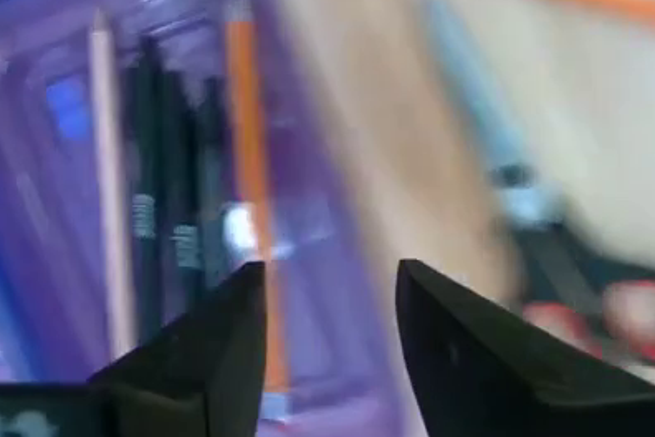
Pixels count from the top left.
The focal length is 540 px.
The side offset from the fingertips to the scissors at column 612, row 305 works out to 12 cm right.
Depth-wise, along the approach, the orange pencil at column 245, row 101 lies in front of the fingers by 12 cm.
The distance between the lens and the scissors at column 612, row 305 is 21 cm.
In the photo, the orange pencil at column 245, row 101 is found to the left of the gripper.
